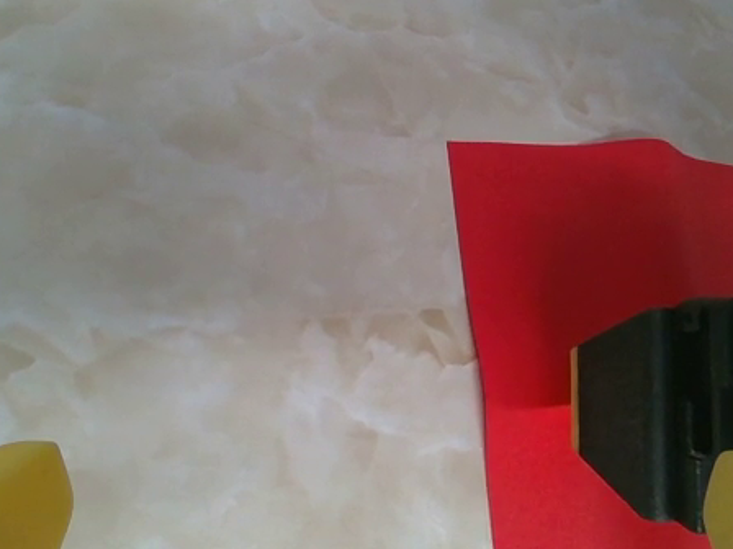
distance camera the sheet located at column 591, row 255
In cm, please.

Maybe 25.8 cm.

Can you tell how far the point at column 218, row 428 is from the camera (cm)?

19.9 cm or so.

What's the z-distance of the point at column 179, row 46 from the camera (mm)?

Estimated at 212 mm.

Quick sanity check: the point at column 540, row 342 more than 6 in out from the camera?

Yes.

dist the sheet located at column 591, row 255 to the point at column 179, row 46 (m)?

0.174 m

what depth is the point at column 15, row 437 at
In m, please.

Estimated at 0.180 m.

